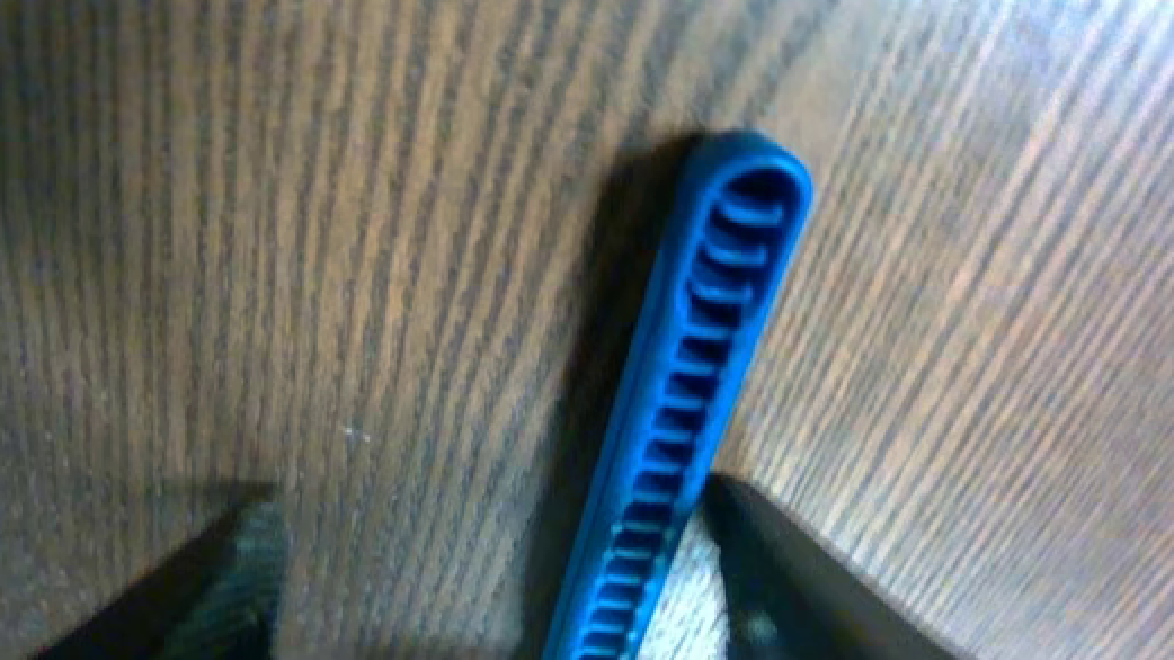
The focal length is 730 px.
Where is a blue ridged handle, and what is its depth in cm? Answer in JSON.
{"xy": [742, 199], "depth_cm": 6.8}
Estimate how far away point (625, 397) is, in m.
0.081
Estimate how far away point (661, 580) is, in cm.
9.0
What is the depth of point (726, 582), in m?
0.087
